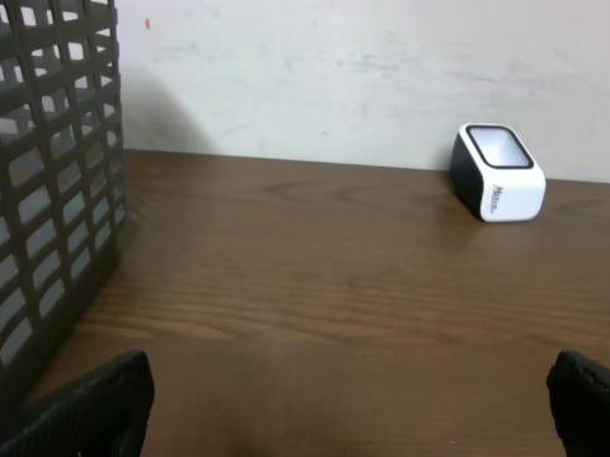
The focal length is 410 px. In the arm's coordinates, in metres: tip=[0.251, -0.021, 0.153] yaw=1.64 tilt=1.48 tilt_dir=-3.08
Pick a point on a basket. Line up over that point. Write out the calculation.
Basket: pixel (29, 105)
Going straight down, the gripper lands: below the image
Offset right in the image ≈ -0.173 m
Offset up in the image ≈ 0.156 m
Image right, in the arm's axes = (cos(yaw), sin(yaw)) = (cos(1.64), sin(1.64)) = (-0.069, 0.998)
Image up, in the arm's axes = (-sin(yaw), cos(yaw)) = (-0.998, -0.069)
Move = offset right × image right + offset up × image up = -0.173 × (-0.069, 0.998) + 0.156 × (-0.998, -0.069) = (-0.144, -0.183) m
Goal = tip + move = (0.251, -0.021) + (-0.144, -0.183) = (0.107, -0.204) m
Length of the move = √((-0.144)² + (-0.183)²) = 0.233 m
Lined up before moving (within 0.02 m)? 0.233 ≥ 0.02, so no
